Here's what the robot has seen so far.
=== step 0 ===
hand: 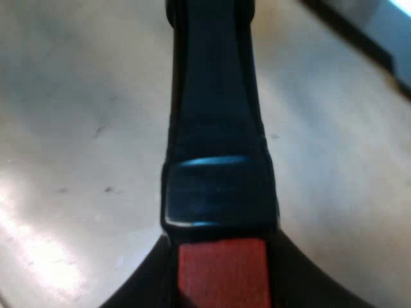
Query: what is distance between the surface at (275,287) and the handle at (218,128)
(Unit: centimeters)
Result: about 3.8 centimetres
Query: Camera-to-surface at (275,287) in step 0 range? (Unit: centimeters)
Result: about 8.2 centimetres
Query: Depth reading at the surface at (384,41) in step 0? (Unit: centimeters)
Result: about 22.6 centimetres
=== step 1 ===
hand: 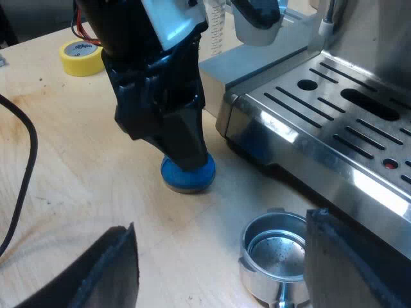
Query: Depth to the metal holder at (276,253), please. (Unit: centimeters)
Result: about 28.9 centimetres
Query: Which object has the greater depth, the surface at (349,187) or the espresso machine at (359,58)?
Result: the espresso machine at (359,58)
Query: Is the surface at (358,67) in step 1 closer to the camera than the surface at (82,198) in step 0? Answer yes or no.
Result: no
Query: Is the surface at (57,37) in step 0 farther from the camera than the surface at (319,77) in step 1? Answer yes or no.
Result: no
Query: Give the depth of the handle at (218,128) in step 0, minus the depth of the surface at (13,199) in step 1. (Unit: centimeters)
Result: -26.4 centimetres
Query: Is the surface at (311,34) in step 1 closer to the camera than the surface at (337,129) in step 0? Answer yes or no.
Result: no
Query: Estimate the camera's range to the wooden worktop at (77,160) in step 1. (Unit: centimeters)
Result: about 39.1 centimetres
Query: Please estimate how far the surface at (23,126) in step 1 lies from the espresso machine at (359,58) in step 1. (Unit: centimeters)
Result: about 35.8 centimetres
